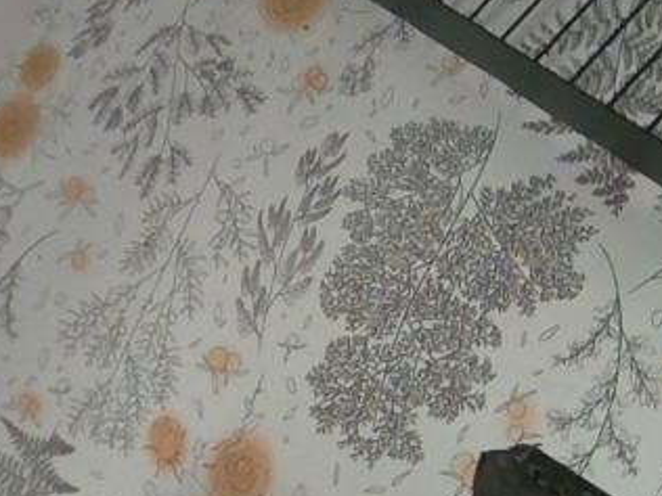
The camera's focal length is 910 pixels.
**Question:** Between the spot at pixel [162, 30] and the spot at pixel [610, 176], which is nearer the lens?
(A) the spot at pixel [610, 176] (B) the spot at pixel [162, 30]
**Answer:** A

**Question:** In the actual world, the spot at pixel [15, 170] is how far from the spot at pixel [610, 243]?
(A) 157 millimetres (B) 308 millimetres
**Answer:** B

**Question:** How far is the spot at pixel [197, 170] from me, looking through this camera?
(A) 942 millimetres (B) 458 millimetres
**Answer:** B

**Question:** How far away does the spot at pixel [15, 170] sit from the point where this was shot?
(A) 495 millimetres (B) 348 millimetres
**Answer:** A

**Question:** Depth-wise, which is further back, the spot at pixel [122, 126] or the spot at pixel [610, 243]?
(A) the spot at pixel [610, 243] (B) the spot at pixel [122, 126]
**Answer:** B

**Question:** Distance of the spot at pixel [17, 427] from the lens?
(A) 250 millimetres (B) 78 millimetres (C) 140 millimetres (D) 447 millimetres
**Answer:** D

